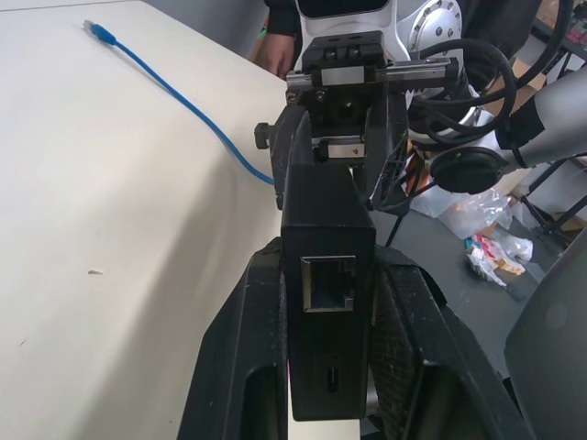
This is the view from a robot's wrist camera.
How far off is the surface at <337, 291> from whoever took this picture? Measure in centimeters.
8.0 cm
What's the range from the camera to the box at <325, 247>? Measure in centimeters.
7.8 cm
Tell me if the surface at <215, 189> is beyond 60 cm from the camera.
No
Please determine how far apart the box at <325, 247> and the surface at <337, 291> are. Measure in centimeters.
1.0 cm
Which one is more in the foreground, the surface at <314, 370> or the surface at <176, 101>?
The surface at <314, 370>
What's the z-distance of the surface at <337, 290> from the camera? Measure in centimeters.
8.0 cm
The surface at <342, 64> or the surface at <224, 117>: which one is nearer the camera?
The surface at <342, 64>
